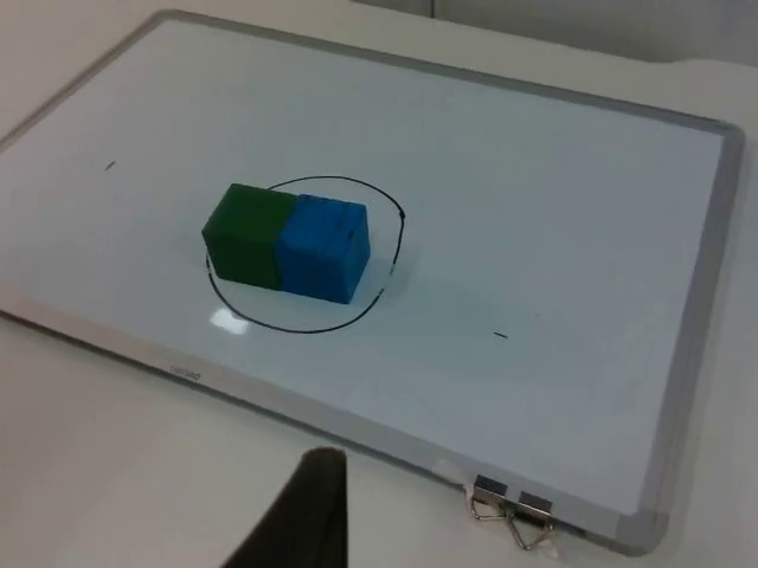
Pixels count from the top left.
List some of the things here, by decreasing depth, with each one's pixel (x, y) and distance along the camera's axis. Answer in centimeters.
1. whiteboard: [526, 331]; 47.0 cm
2. green cube: [241, 234]; 46.5 cm
3. blue cube: [322, 251]; 45.4 cm

